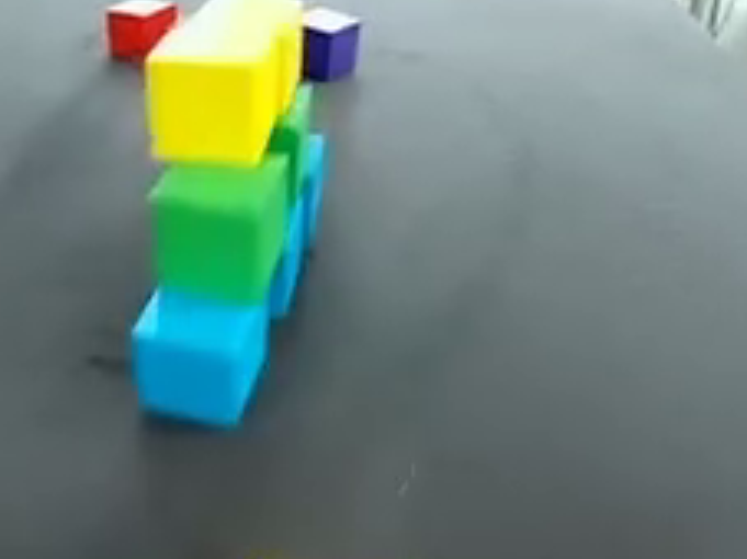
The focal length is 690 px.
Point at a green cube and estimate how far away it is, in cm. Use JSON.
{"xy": [218, 215], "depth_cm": 16.9}
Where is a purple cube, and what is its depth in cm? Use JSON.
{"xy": [330, 34], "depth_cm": 33.8}
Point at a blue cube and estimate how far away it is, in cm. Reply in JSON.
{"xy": [199, 353], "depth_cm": 17.8}
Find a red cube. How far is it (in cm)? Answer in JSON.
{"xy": [139, 18], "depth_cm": 34.7}
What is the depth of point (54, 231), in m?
0.254
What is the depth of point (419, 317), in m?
0.236
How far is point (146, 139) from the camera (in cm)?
30.6
